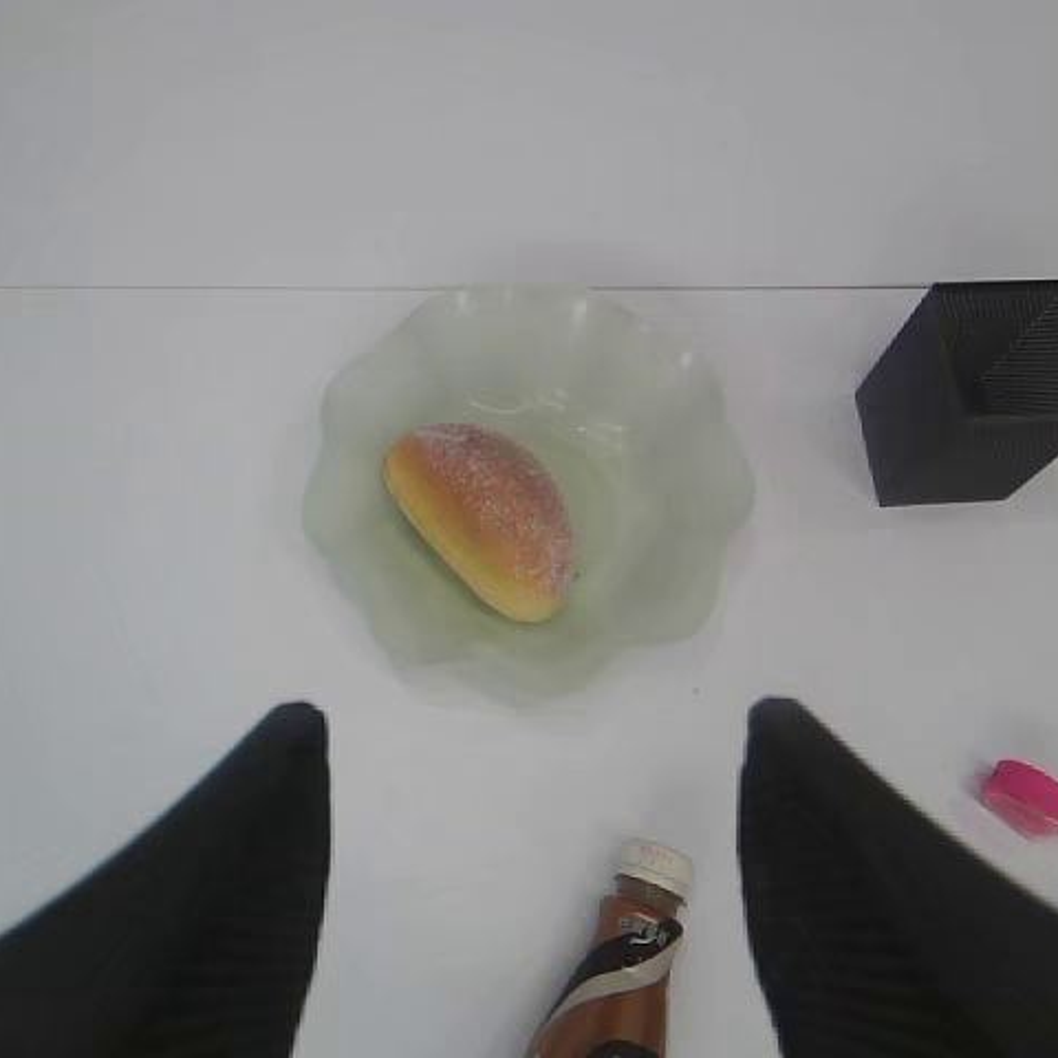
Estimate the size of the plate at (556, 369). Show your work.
Physical size: about 20.6 cm
Opposite edges: (323, 444), (736, 526)
Size in the image = sqrt((736 - 323)^2 + (526 - 444)^2) = 421 px
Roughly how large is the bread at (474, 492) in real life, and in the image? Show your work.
Physical size: about 10.8 cm
Opposite edges: (416, 430), (565, 589)
Size in the image = sqrt((565 - 416)^2 + (589 - 430)^2) = 218 px
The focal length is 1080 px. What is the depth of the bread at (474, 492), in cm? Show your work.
Distance = focal length * physical size / size in the image = 1080 * 10.8 / 218 = 53.5 cm
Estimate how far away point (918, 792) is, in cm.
53.2
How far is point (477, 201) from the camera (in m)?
0.661
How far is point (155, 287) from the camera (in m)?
0.627
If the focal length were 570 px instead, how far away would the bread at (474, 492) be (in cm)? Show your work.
Distance = focal length * physical size / size in the image = 570 * 10.8 / 218 = 28.2 cm
